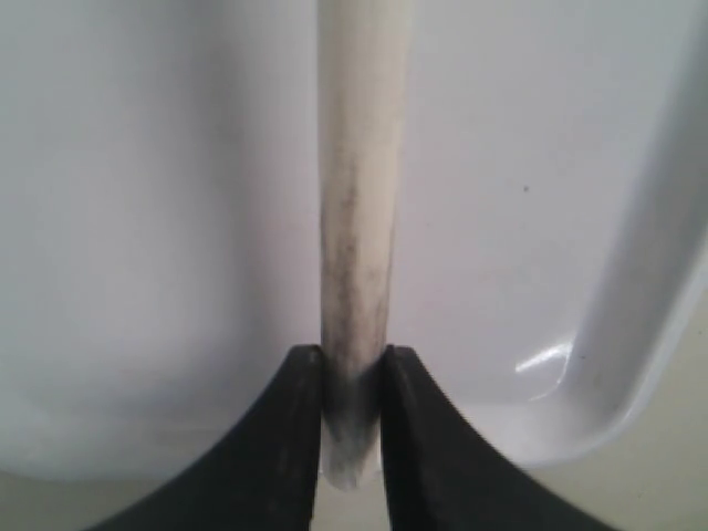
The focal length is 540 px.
Please tell me the depth of the point at (431, 305) as seen from the camera.
Answer:
146 mm.
Depth reading at the point at (333, 209)?
Answer:
92 mm.
Work out how far the point at (459, 138) is from the camera's viewpoint.
Answer:
121 mm.
From this vantage point, how far off is the point at (511, 514)?
Answer:
62 mm.
